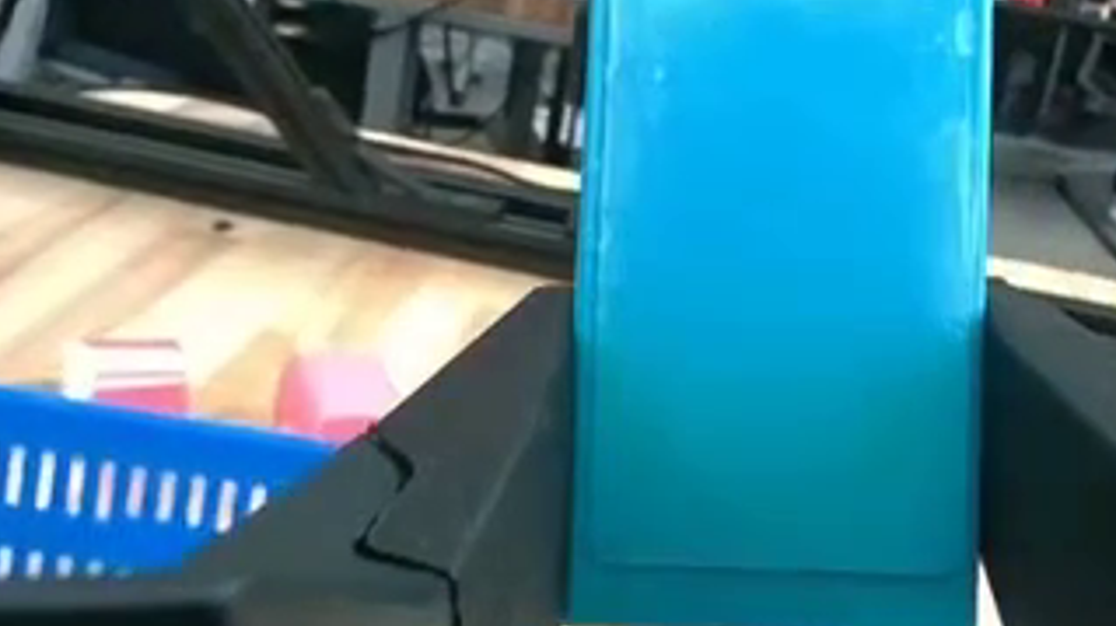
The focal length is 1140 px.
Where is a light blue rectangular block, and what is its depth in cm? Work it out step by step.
Location: (781, 225)
Edge pixels: (578, 260), (984, 275)
Size in pixels = sqrt((984 - 578)^2 + (275 - 260)^2) = 406 px
Physical size ≈ 3.4 cm
Depth = focal length * physical size / size in pixels = 1140 * 3.4 / 406 = 9.5 cm
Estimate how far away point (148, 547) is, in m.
0.266
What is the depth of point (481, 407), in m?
0.079
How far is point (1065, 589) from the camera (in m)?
0.079
